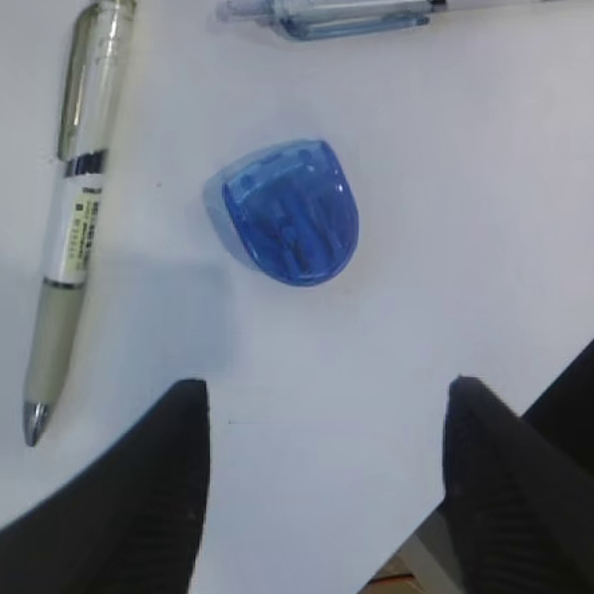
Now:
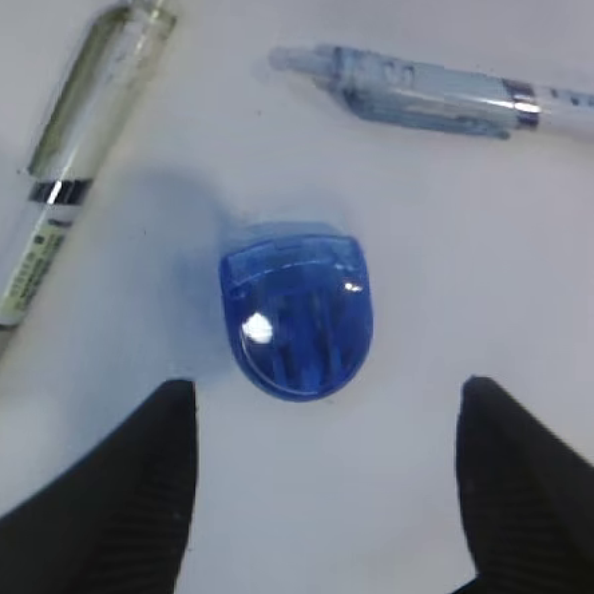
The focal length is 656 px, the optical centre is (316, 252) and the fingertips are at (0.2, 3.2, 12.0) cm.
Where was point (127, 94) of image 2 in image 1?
[114, 71]
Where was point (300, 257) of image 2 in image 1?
[283, 165]
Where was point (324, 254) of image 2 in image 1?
[302, 158]
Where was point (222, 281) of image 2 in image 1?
[227, 203]
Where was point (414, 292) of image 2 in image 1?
[389, 179]
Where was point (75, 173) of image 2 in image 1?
[92, 146]
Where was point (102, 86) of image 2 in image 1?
[93, 69]
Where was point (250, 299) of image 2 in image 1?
[252, 210]
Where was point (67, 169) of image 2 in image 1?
[86, 144]
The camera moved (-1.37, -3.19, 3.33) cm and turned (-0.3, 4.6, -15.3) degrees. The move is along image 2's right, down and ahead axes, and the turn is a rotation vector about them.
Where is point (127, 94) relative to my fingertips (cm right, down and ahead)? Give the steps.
Same point in image 1: (114, 71)
Lens distortion: small
With the camera's turn undone = (114, 71) rotated by (0.3, -4.6, 15.3) degrees = (113, 7)
Disparity in y = 7 - 94 = -87 px
Pixels from centre = 7 - 252 = -245 px
Depth = (focal length * move down - pixels from centre * move ahead) / disparity = (656 * (-3.19) - (-245) * 3.33) / (-87) = (-2092.64 - (-815.85)) / (-87) = -1276.79 / (-87) = 14.7 cm
Right of the camera = (x - centre x) * depth / focal length = (127 - 316) * 14.7 / 656 = -4.2 cm
Down from the camera = (y - centre y) * depth / focal length = (94 - 252) * 14.7 / 656 = -3.5 cm
Offset = (right, down, depth) - fingertips = (-4.2, -3.5, 14.7) - (0.2, 3.2, 12.0) = (-4.4, -6.7, 2.7) cm
Between the fingers? no
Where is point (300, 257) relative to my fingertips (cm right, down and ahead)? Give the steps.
Same point in image 1: (283, 165)
Lens distortion: small
With the camera's turn undone = (283, 165) rotated by (0.3, -4.6, 15.3) degrees = (255, 148)
Disparity in y = 148 - 257 = -109 px
Pixels from centre = 148 - 252 = -104 px
Depth = (focal length * move down - pixels from centre * move ahead) / disparity = (656 * (-3.19) - (-104) * 3.33) / (-109) = (-2092.64 - (-346.32)) / (-109) = -1746.32 / (-109) = 16.0 cm
Right of the camera = (x - centre x) * depth / focal length = (300 - 316) * 16.0 / 656 = -0.4 cm
Down from the camera = (y - centre y) * depth / focal length = (257 - 252) * 16.0 / 656 = 0.1 cm
Offset = (right, down, depth) - fingertips = (-0.4, 0.1, 16.0) - (0.2, 3.2, 12.0) = (-0.6, -3.1, 4.0) cm
Between the fingers? no
